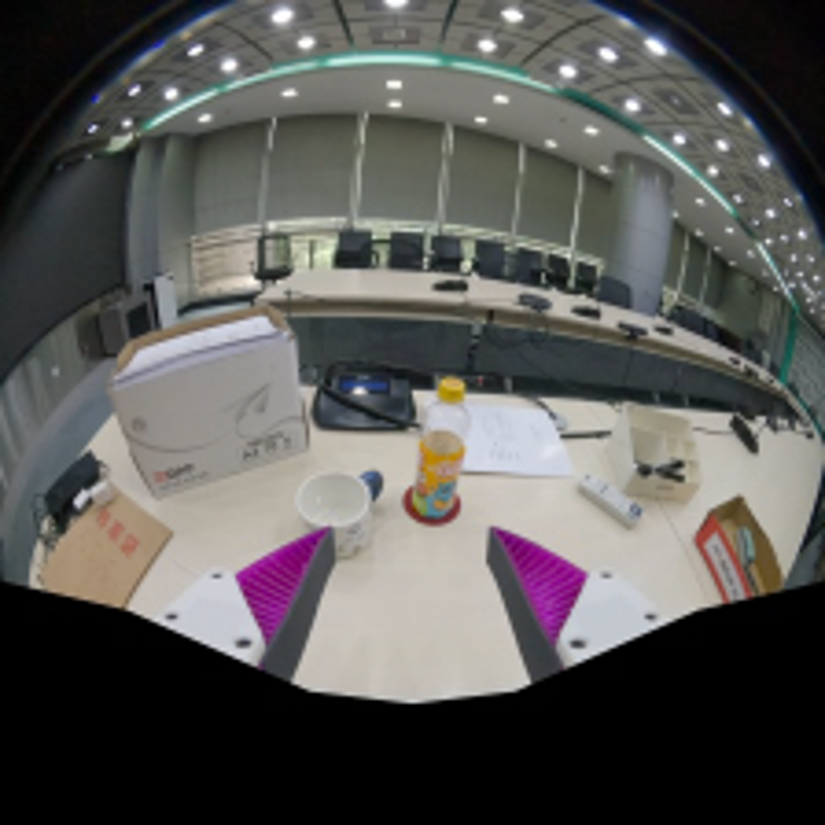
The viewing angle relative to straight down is 57°.
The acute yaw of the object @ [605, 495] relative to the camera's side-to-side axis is 53°.
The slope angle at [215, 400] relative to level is 90°.
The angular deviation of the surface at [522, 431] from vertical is 88°.
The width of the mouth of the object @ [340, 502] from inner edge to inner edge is 0.086 metres.
